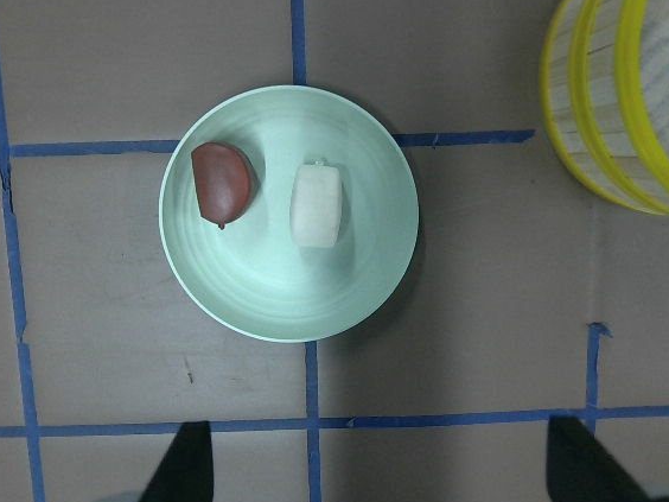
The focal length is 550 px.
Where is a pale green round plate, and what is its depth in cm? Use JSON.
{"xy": [278, 291], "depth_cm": 45.4}
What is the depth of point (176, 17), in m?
0.428
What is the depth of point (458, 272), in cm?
46.0
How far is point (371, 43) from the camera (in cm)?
43.2
